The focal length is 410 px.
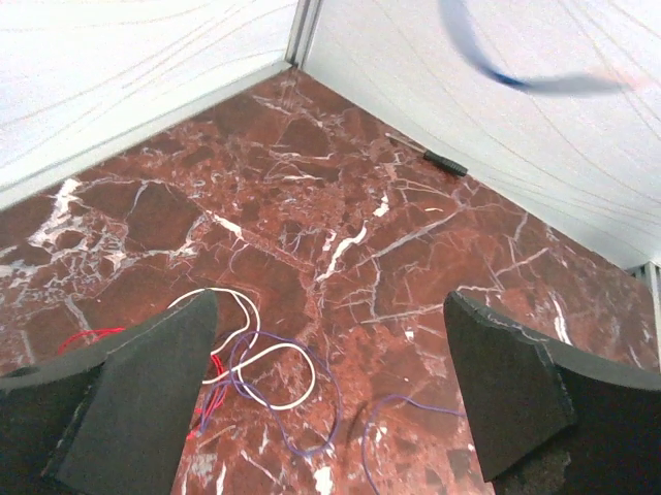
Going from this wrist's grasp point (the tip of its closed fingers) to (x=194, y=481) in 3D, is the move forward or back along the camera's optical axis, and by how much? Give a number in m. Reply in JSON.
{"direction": "forward", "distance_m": 0.140}

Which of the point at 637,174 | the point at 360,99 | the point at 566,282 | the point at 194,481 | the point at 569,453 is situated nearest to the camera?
the point at 569,453

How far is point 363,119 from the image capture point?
0.669 metres

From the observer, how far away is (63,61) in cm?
37.3

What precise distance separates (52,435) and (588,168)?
2.454 feet

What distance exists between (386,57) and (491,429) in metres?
0.693

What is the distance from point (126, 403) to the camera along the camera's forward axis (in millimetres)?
83

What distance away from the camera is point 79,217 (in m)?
0.392

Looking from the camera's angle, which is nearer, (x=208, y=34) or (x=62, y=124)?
(x=62, y=124)

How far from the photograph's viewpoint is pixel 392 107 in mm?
733

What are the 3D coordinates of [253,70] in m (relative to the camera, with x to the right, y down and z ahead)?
(-0.129, -0.295, 0.666)

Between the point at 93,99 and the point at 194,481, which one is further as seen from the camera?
the point at 93,99

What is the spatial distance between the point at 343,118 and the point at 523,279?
0.365 m

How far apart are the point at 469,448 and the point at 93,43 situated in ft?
1.729

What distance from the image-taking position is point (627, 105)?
566 millimetres

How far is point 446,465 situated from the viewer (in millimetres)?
356

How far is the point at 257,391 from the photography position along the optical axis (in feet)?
1.127

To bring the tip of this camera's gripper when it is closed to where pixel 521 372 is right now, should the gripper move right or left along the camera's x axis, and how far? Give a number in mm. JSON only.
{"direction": "right", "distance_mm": 48}

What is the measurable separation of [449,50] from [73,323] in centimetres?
62.6

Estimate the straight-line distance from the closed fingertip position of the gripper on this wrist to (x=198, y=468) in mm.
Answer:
225

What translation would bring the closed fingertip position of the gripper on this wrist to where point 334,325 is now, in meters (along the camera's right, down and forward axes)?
(0.009, 0.059, 0.259)

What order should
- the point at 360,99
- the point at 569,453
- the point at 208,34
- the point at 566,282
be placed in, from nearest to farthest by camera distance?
the point at 569,453
the point at 208,34
the point at 566,282
the point at 360,99

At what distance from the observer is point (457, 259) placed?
530 millimetres

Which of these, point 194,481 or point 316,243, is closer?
point 194,481

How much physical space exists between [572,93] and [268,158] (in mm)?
455

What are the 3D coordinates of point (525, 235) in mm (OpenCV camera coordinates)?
(294, -20, 611)

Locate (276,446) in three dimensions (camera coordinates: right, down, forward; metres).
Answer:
(-0.044, 0.158, 0.322)
